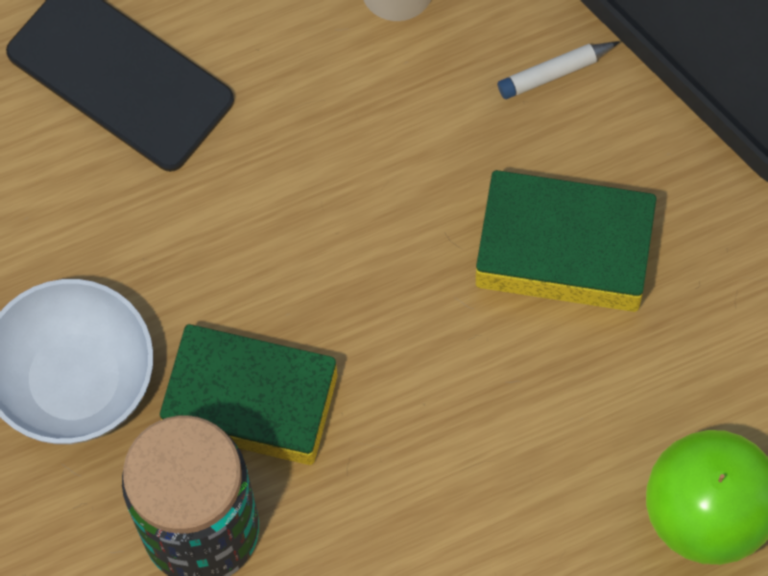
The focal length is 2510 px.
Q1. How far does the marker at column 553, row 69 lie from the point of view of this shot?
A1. The camera is 1.68 metres from the marker at column 553, row 69.

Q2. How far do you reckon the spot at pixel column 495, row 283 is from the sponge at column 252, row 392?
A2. It comes to 0.17 metres.

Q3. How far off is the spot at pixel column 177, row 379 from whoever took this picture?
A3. 1.59 metres from the camera.

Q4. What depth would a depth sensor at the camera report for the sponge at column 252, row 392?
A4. The camera is 1.59 metres from the sponge at column 252, row 392.

